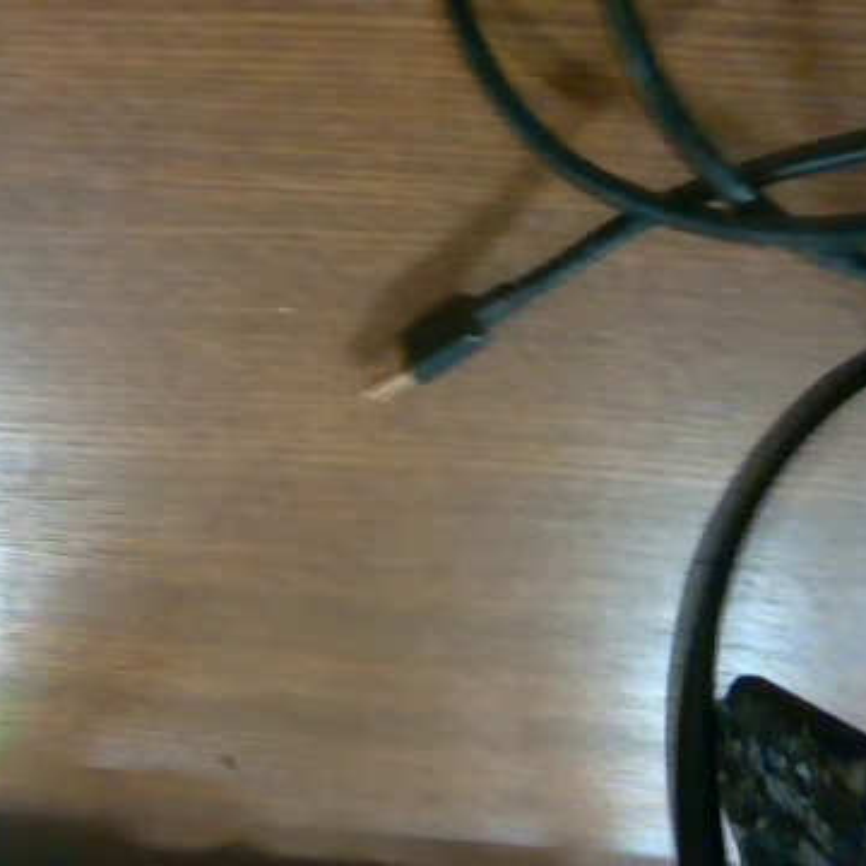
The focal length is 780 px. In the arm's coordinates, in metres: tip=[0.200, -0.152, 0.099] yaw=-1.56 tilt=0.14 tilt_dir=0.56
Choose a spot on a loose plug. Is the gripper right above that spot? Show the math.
Loose plug: at (414, 362)
Spot straight below the gripper: (387, 423)
Offset right in the picture ≈ 0.007 m
Offset up in the picture ≈ 0.016 m
Picture right, in the arm's axes = (cos(yaw), sin(yaw)) = (cos(-1.56), sin(-1.56)) = (0.011, -1.000)
Picture up, in the arm's axes = (-sin(yaw), cos(yaw)) = (1.000, 0.011)
Move = offset right × picture right + offset up × picture up = 0.007 × (0.011, -1.000) + 0.016 × (1.000, 0.011) = (0.016, -0.007) m
Goal = tip + move = (0.200, -0.152) + (0.016, -0.007) = (0.216, -0.159) m
Length of the move = √(0.016² + (-0.007)²) = 0.017 m
Lined up (within 0.02 m)? 0.017 < 0.02, so yes
